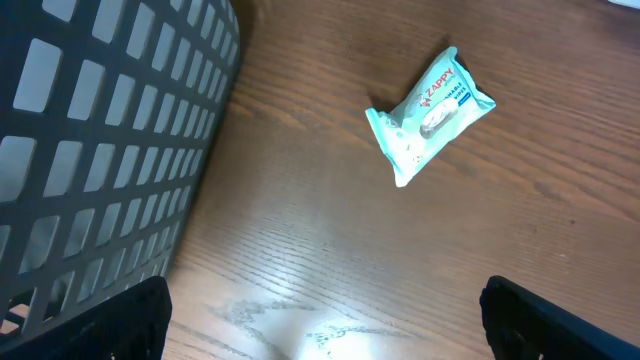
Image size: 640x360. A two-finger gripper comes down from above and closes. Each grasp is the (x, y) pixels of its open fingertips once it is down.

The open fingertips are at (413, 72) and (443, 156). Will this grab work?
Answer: Yes

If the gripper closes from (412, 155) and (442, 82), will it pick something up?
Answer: No

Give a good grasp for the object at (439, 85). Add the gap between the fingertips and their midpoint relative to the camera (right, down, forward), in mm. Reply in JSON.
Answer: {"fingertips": [[398, 88], [453, 150]], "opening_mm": 84, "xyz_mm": [102, -61, 324]}

